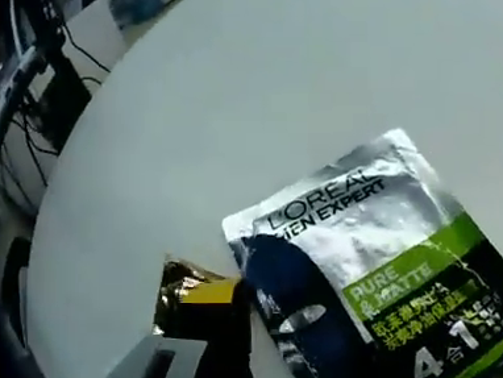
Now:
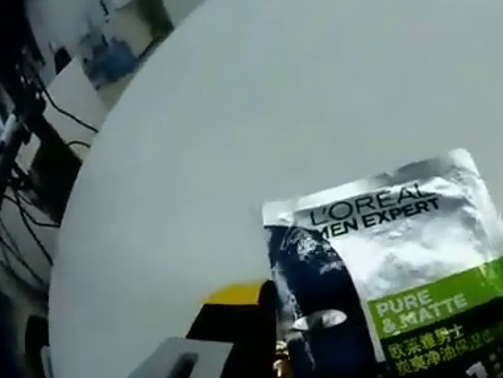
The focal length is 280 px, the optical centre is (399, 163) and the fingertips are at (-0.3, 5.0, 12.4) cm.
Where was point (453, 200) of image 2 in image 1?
[397, 178]
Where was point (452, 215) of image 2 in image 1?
[398, 192]
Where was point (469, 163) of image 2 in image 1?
[406, 142]
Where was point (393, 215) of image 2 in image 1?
[344, 203]
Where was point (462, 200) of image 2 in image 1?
[406, 177]
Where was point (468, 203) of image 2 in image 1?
[411, 178]
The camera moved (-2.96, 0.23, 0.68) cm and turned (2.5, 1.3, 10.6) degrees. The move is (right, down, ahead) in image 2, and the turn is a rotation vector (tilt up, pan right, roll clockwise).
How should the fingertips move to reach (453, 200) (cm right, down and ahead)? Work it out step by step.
Same point in image 1: (397, 178)
Lens distortion: small
Corrected for the turn = (397, 178) rotated by (-2.5, -1.3, -10.6) degrees = (395, 191)
Shift in x = 395 - 453 = -58 px
Pixels from centre = 395 - 399 = -4 px
Depth = (focal length * move right - pixels from centre * move ahead) / shift = (280 * (-2.96) - (-4) * 0.68) / (-58) = (-828.8 - (-2.72)) / (-58) = -826.08 / (-58) = 14.2 cm
Right of the camera = (x - centre x) * depth / focal length = (453 - 399) * 14.2 / 280 = 2.7 cm
Down from the camera = (y - centre y) * depth / focal length = (200 - 163) * 14.2 / 280 = 1.9 cm
Offset = (right, down, depth) - fingertips = (2.7, 1.9, 14.2) - (-0.3, 5.0, 12.4) = (3.0, -3.1, 1.8) cm
If I closed now, would that point be between the fingertips? no
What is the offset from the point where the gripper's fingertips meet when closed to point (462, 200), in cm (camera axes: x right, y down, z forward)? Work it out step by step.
Same point in image 1: (406, 177)
Lens distortion: small
Corrected for the turn = (406, 177) rotated by (-2.5, -1.3, -10.6) degrees = (403, 188)
Shift in x = 403 - 462 = -59 px
Pixels from centre = 403 - 399 = 4 px
Depth = (focal length * move right - pixels from centre * move ahead) / shift = (280 * (-2.96) - 4 * 0.68) / (-59) = (-828.8 - 2.72) / (-59) = -831.52 / (-59) = 14.1 cm
Right of the camera = (x - centre x) * depth / focal length = (462 - 399) * 14.1 / 280 = 3.2 cm
Down from the camera = (y - centre y) * depth / focal length = (200 - 163) * 14.1 / 280 = 1.9 cm
Offset = (right, down, depth) - fingertips = (3.2, 1.9, 14.1) - (-0.3, 5.0, 12.4) = (3.5, -3.1, 1.7) cm
If I closed now, would that point be between the fingertips? no
